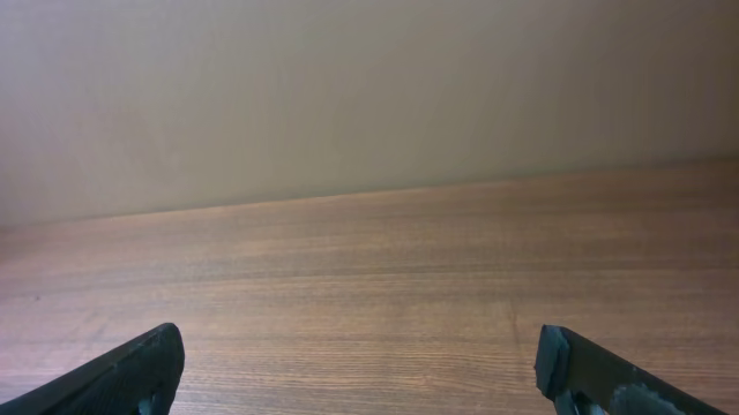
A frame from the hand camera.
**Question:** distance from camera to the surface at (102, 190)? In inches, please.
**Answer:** ~28.6in

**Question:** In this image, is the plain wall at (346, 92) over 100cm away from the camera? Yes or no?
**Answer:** no

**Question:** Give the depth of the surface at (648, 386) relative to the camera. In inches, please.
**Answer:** ~2.5in

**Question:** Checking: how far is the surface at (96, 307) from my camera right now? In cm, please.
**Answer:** ~46.1cm

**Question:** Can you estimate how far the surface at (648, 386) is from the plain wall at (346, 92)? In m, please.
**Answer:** ~0.562m

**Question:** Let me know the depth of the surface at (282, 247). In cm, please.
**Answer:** ~51.9cm

